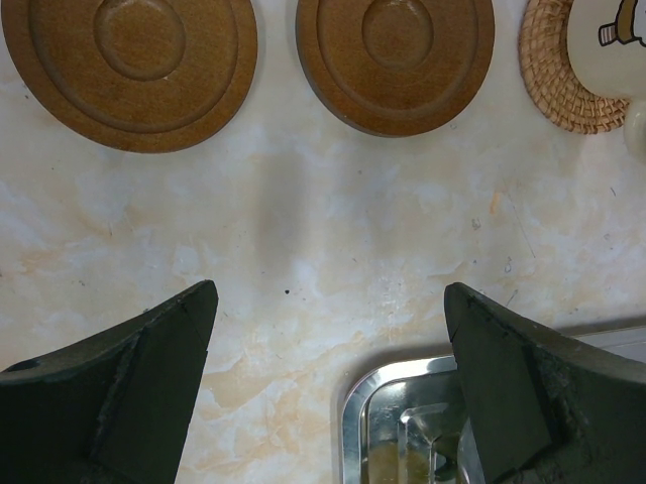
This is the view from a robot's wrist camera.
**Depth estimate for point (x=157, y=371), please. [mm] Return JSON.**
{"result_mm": 101}

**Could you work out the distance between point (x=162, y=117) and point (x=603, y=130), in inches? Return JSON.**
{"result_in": 10.4}

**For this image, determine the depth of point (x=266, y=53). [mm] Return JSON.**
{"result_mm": 204}

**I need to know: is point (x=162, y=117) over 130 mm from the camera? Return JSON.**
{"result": true}

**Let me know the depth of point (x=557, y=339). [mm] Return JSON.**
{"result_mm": 91}

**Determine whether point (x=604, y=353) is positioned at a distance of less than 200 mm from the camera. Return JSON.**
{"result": true}

